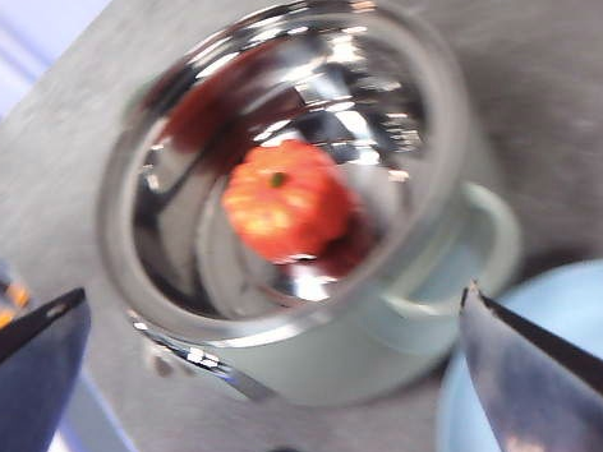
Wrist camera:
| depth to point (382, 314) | 11.3 inches. |
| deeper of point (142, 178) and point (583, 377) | Point (142, 178). |
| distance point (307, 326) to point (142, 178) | 7.3 inches. |
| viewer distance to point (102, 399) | 18.8 inches. |
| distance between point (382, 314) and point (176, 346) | 4.4 inches. |
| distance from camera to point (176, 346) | 12.3 inches. |
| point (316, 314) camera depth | 10.7 inches. |
